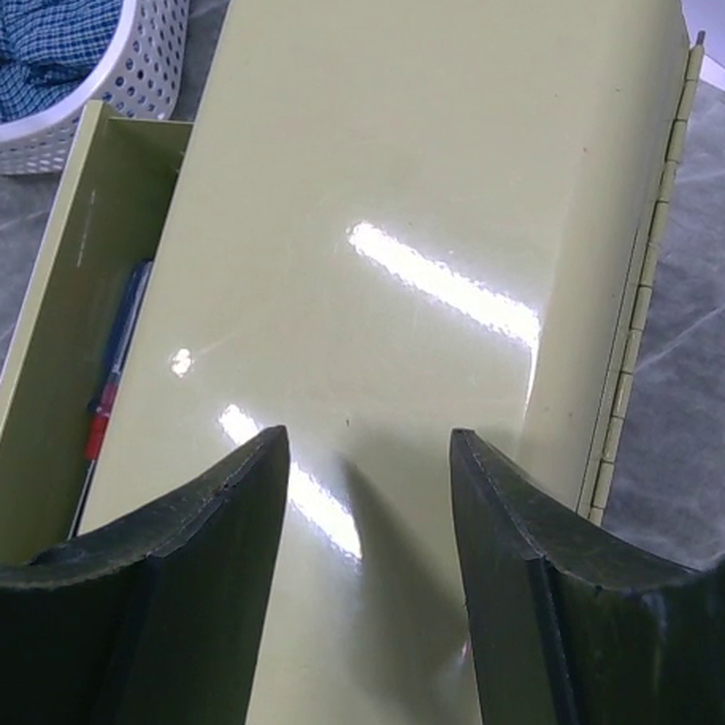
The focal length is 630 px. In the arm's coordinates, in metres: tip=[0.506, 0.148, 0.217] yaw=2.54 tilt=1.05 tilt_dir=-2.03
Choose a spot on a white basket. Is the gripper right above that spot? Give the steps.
White basket: pixel (135, 76)
Where the gripper would land: (382, 445)
Error right in the picture ≈ -0.196 m
Error up in the picture ≈ 0.227 m
Picture right, in the arm's axes = (cos(yaw), sin(yaw)) = (cos(2.54), sin(2.54)) = (-0.824, 0.566)
Picture up, in the arm's axes = (-sin(yaw), cos(yaw)) = (-0.566, -0.824)
Move = error right · picture right + error up · picture up = -0.196 · (-0.824, 0.566) + 0.227 · (-0.566, -0.824) = (0.033, -0.298) m
Target = tip + move = (0.506, 0.148) + (0.033, -0.298) = (0.539, -0.150) m
Distance to move = √(0.033² + (-0.298)²) = 0.300 m
Lined up (within 0.02 m)? 0.300 ≥ 0.02, so no
